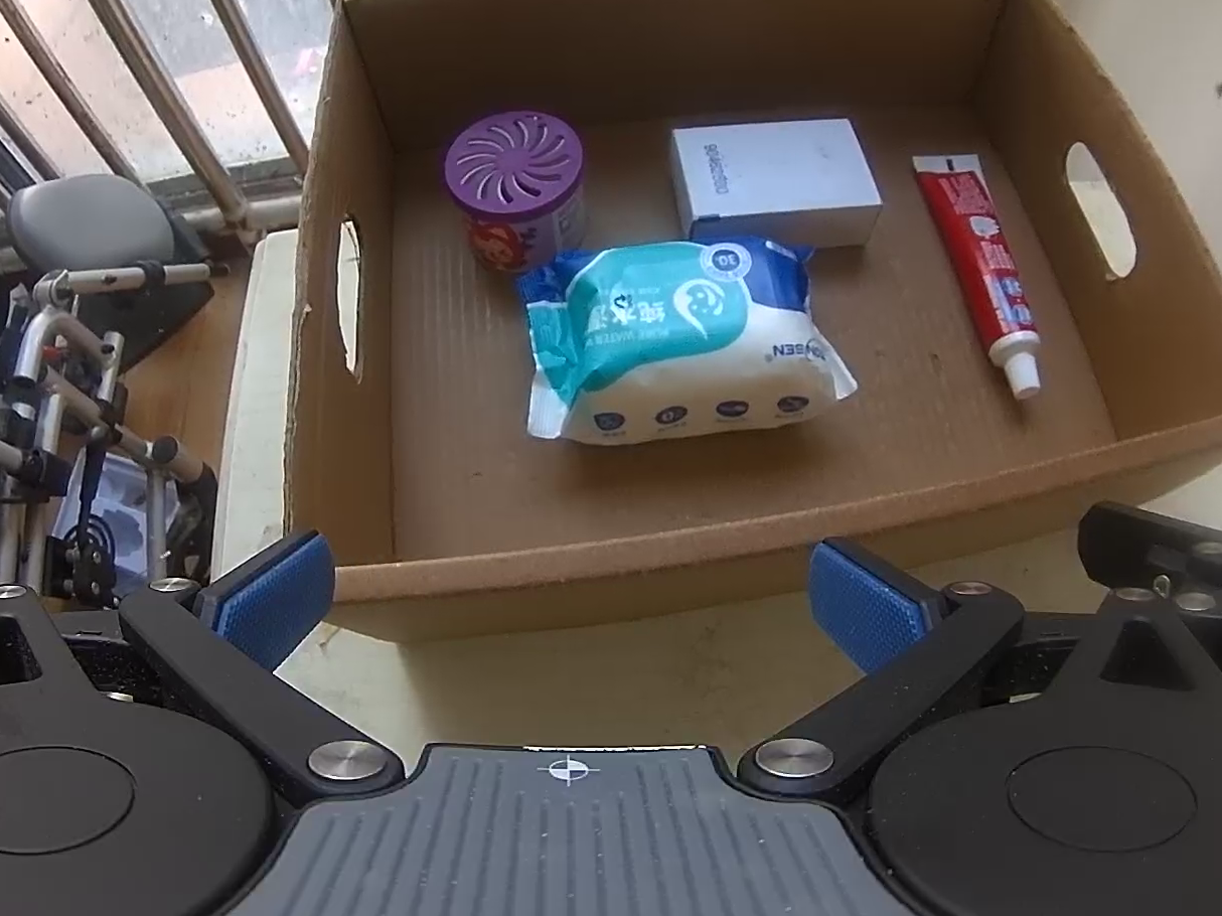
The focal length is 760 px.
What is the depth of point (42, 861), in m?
0.037
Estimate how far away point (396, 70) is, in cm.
34.0
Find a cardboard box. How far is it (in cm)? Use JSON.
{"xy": [455, 521], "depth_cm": 30.3}
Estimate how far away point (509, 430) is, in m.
0.319
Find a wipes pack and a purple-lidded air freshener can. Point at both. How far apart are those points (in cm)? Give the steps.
Wipes pack: at (656, 340), depth ~ 27.1 cm
Purple-lidded air freshener can: at (510, 172), depth ~ 32.1 cm
Difference in the image plane ~ 9.6 cm
Depth difference = 32.1 - 27.1 = 5.0 cm
Straight-line distance = sqrt(difference in the image plane**2 + depth difference**2) = sqrt(9.6**2 + 5.0**2) = 10.8 cm
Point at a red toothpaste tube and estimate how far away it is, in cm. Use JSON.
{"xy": [952, 181], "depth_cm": 35.9}
